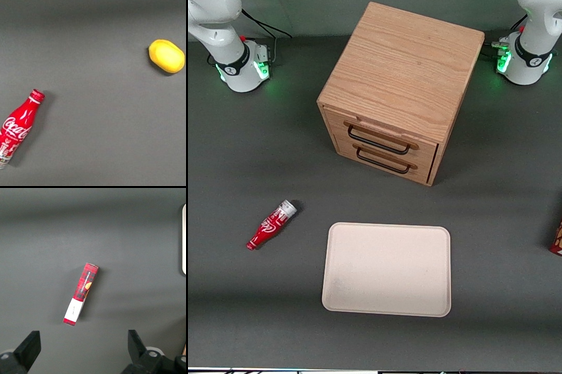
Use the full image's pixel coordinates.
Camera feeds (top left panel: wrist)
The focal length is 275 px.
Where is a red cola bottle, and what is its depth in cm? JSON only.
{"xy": [13, 130], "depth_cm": 56.7}
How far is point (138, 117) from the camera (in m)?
0.619
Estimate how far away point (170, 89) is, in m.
0.612
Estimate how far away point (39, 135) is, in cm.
62.1
